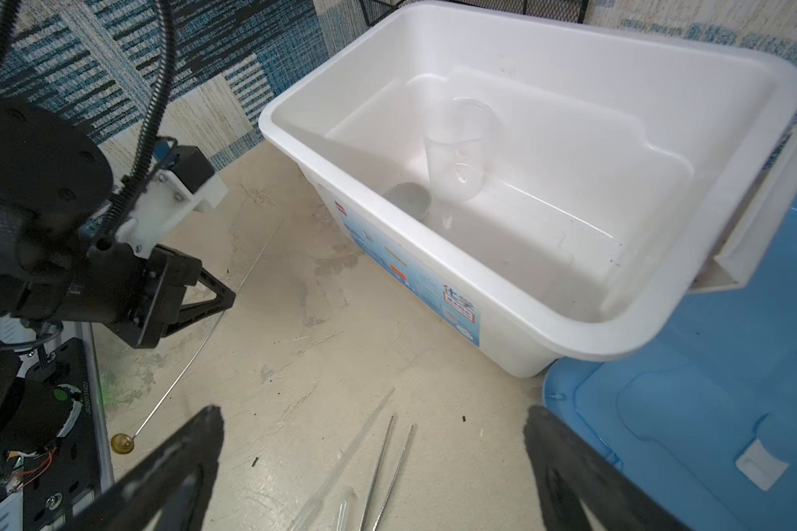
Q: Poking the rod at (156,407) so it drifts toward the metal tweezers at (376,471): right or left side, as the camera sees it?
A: left
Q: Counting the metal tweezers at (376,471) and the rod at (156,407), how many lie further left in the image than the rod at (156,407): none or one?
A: none
